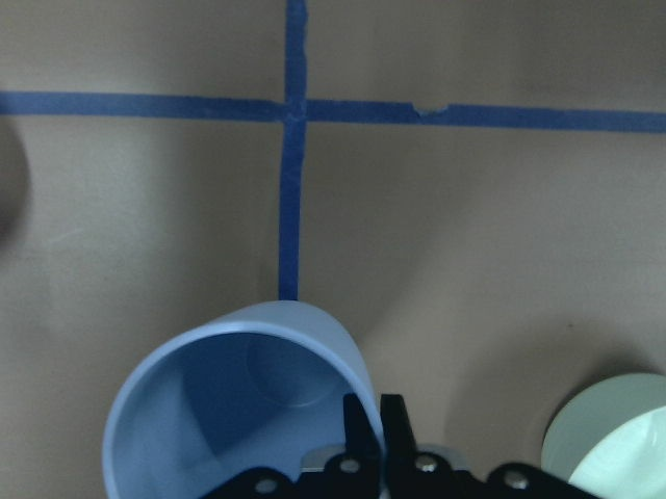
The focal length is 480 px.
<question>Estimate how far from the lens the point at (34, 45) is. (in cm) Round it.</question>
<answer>The depth is 20 centimetres.</answer>
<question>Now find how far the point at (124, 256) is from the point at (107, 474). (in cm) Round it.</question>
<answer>The distance is about 12 centimetres.</answer>
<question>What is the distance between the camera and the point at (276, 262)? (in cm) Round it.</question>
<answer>Roughly 24 centimetres from the viewpoint.</answer>
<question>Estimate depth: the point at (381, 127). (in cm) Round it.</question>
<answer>The point at (381, 127) sits about 22 centimetres away.</answer>
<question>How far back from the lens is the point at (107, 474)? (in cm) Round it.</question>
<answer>Around 14 centimetres.</answer>
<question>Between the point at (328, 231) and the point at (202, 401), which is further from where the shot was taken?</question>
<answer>It would be the point at (328, 231).</answer>
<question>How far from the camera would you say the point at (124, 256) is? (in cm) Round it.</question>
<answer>23 centimetres, roughly.</answer>
